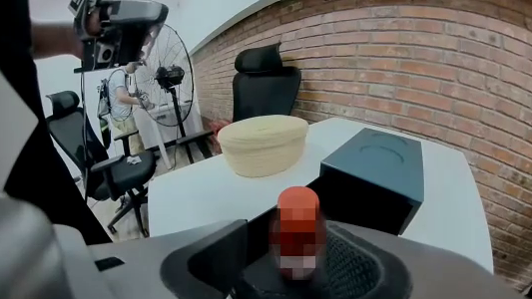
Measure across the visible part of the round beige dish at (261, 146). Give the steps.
True size: about 18.0 cm
Opposite edges: (225, 155), (305, 135)
Size in pixels = sqrt((305 - 225)^2 + (155 - 135)^2) = 82 px
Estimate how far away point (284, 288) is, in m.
0.129
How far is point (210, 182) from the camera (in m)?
0.300
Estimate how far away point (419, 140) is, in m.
0.487
